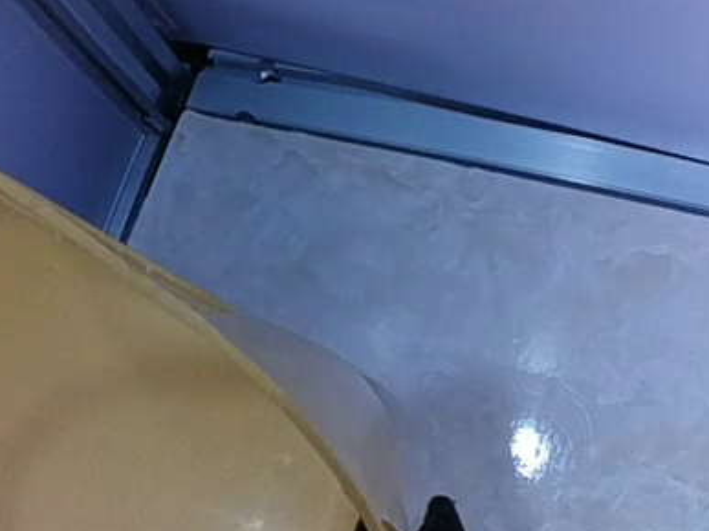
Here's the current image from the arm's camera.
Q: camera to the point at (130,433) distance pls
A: 13.2 cm
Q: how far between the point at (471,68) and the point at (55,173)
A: 19.6 cm
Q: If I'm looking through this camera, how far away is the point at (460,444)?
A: 22.4 cm
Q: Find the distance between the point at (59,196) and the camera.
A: 29.2 cm
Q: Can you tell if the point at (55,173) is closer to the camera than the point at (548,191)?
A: no
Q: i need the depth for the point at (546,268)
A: 23.4 cm
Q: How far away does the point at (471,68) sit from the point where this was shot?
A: 24.5 cm
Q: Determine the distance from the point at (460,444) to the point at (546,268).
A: 7.2 cm
